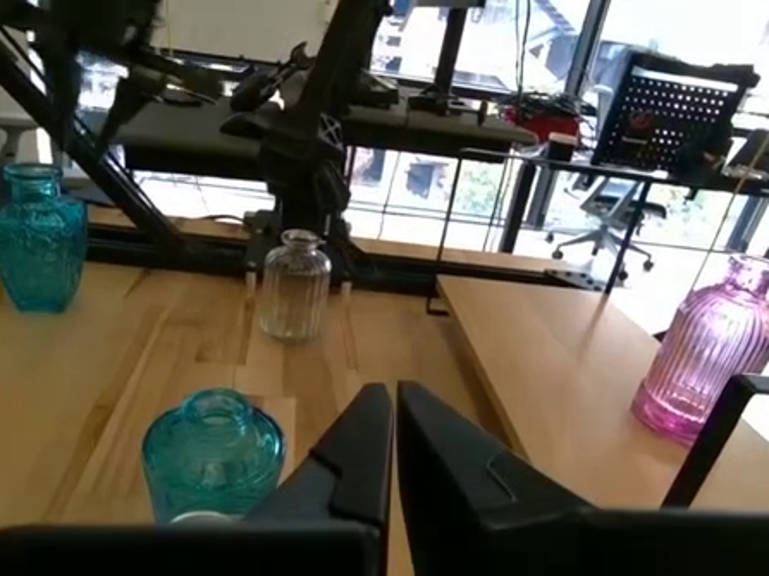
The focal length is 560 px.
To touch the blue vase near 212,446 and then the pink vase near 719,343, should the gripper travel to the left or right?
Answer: right
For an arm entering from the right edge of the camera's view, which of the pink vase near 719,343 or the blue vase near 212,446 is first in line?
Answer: the pink vase
